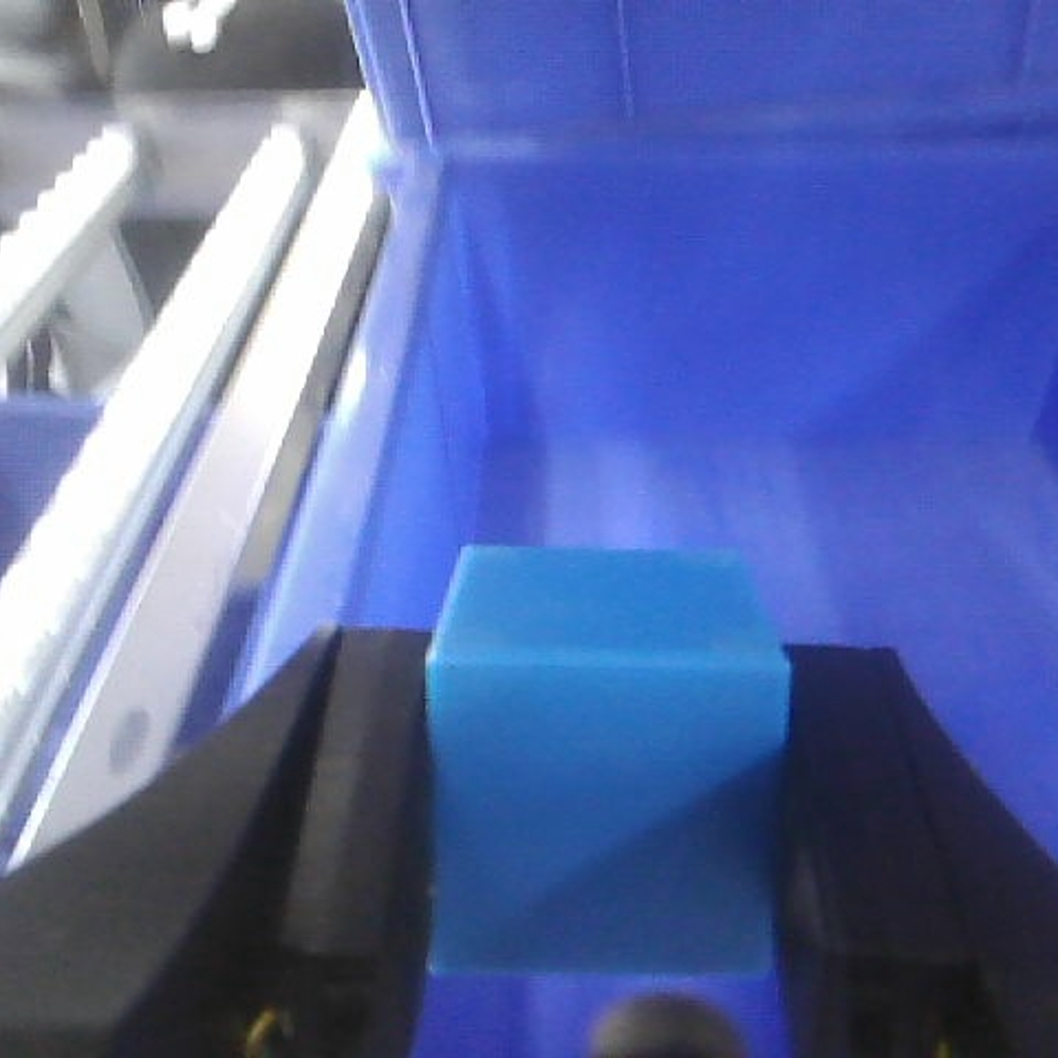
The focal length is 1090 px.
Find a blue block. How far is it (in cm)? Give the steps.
Position in the image: (607, 759)
Endpoints: (602, 974), (611, 551)
Size in pixels = sqrt((611 - 602)^2 + (974 - 551)^2) = 423 px
Physical size ≈ 4.3 cm
Distance = focal length * physical size / size in pixels = 1090 * 4.3 / 423 = 11.1 cm
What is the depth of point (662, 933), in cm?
10.8
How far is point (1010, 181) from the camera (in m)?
0.515
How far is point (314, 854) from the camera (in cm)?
8.4
